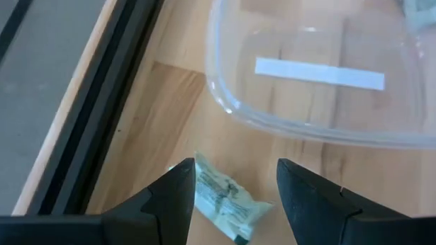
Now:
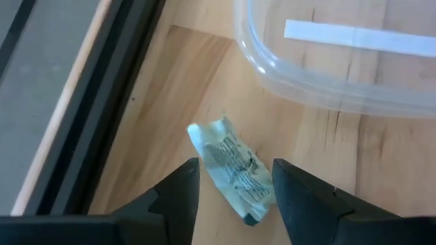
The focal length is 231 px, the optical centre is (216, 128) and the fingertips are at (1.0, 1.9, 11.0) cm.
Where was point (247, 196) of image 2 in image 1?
[233, 220]
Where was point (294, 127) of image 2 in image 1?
[265, 155]
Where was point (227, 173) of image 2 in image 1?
[210, 203]
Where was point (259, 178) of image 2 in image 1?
[240, 201]
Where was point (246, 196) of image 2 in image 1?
[232, 219]
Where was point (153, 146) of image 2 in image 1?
[138, 174]
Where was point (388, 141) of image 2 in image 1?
[347, 165]
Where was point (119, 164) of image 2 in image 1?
[106, 191]
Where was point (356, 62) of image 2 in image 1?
[318, 95]
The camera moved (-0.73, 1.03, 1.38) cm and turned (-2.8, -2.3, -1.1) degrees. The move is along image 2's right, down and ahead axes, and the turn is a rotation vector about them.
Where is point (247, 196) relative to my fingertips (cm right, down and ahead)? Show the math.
Match in image 1: (233, 220)
Lens distortion: small
Corrected for the turn = (233, 220) rotated by (2.8, 2.3, 1.1) degrees = (240, 208)
Shift in y = 208 - 196 = 12 px
Pixels from centre = 208 - 128 = 80 px
Depth = (focal length · move down - pixels from centre · move ahead) / shift = (231 · 1.03 - 80 · 1.38) / 12 = (237.93 - 110.4) / 12 = 127.53 / 12 = 10.6 cm
Right of the camera = (x - centre x) · depth / focal length = (247 - 216) · 10.6 / 231 = 1.4 cm
Down from the camera = (y - centre y) · depth / focal length = (196 - 128) · 10.6 / 231 = 3.1 cm
From the fingertips = (right, down, depth) - fingertips = (1.4, 3.1, 10.6) - (1.0, 1.9, 11.0) = (0.4, 1.2, -0.4) cm
Between the fingers? maybe
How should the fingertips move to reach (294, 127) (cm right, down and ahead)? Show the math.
Match in image 1: (265, 155)
Lens distortion: small
Corrected for the turn = (265, 155) rotated by (2.8, 2.3, 1.1) degrees = (274, 145)
Shift in x = 274 - 294 = -20 px
Pixels from centre = 274 - 216 = 58 px
Depth = (focal length · move right - pixels from centre · move ahead) / shift = (231 · (-0.73) - 58 · 1.38) / (-20) = (-168.63 - 80.04) / (-20) = -248.67 / (-20) = 12.4 cm
Right of the camera = (x - centre x) · depth / focal length = (294 - 216) · 12.4 / 231 = 4.2 cm
Down from the camera = (y - centre y) · depth / focal length = (127 - 128) · 12.4 / 231 = -0.1 cm
From the fingertips = (right, down, depth) - fingertips = (4.2, -0.1, 12.4) - (1.0, 1.9, 11.0) = (3.2, -2.0, 1.4) cm
Between the fingers? no
